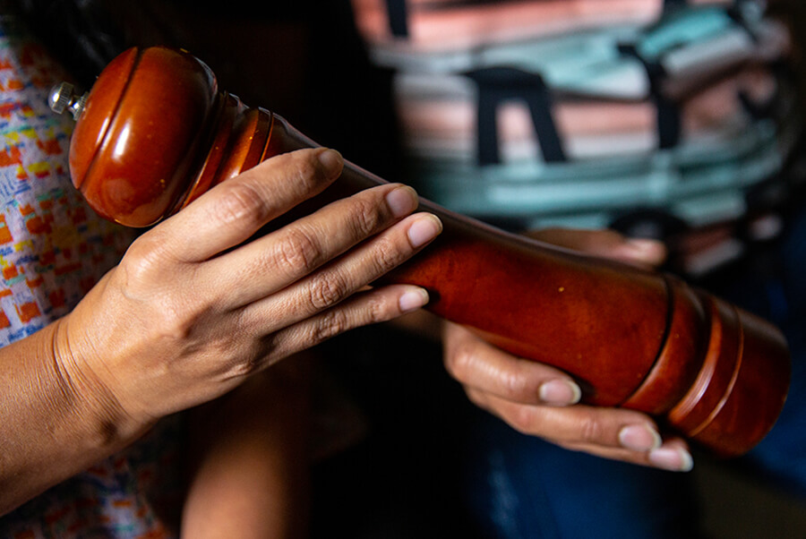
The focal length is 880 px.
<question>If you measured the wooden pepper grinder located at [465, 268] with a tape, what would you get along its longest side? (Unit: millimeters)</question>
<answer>300 millimeters</answer>
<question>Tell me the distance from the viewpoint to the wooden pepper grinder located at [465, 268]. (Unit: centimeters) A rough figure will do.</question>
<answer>33 centimeters</answer>
